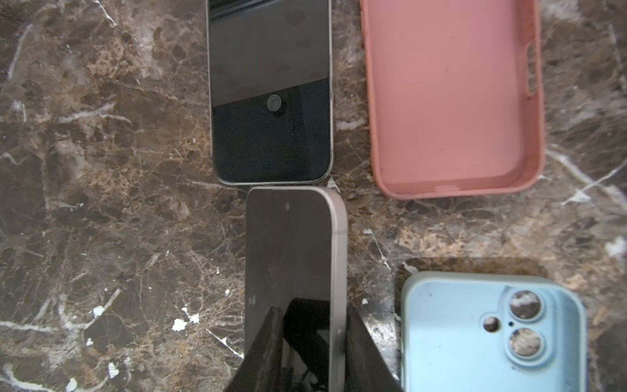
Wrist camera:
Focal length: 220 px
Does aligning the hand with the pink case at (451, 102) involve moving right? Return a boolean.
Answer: True
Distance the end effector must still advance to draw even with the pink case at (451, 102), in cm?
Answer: 5.5
